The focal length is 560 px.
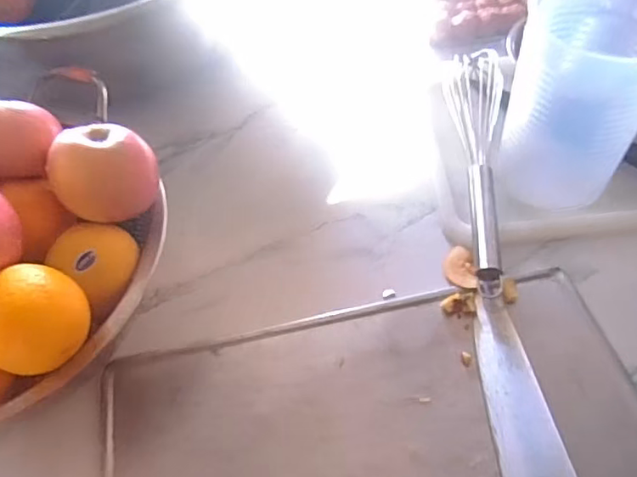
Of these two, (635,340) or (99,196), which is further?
(635,340)

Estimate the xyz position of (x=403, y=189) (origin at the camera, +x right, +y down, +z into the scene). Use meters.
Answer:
(0.097, -0.055, 0.635)

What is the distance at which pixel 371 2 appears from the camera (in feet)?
2.698

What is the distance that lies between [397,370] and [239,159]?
1.051 feet

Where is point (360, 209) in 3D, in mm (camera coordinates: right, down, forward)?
(47, -33, 624)

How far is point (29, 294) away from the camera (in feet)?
1.242

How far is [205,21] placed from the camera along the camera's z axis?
733 millimetres

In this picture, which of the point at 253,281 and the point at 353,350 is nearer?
the point at 353,350

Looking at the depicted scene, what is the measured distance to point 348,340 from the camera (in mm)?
523

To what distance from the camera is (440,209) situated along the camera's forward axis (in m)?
0.613

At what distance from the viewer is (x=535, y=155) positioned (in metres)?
0.602

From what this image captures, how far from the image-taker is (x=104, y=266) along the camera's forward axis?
1.507ft

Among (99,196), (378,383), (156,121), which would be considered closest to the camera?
(99,196)

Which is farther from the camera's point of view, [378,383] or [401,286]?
[401,286]

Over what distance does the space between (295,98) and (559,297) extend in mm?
400

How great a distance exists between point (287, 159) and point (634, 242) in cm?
37.9

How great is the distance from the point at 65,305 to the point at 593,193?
516 millimetres

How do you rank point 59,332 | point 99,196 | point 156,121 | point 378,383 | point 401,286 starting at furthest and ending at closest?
1. point 156,121
2. point 401,286
3. point 378,383
4. point 99,196
5. point 59,332

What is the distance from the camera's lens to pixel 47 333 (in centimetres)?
38.8

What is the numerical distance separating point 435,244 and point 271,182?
0.203 metres

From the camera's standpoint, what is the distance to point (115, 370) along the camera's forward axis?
1.685 feet

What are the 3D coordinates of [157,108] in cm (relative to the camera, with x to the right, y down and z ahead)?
(-21.1, -17.1, 72.7)

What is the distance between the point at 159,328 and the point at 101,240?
11.7 cm
